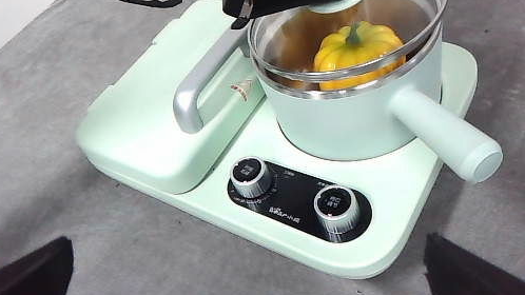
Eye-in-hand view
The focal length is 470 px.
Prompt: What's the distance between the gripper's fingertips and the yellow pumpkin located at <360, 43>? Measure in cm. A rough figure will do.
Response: Roughly 32 centimetres.

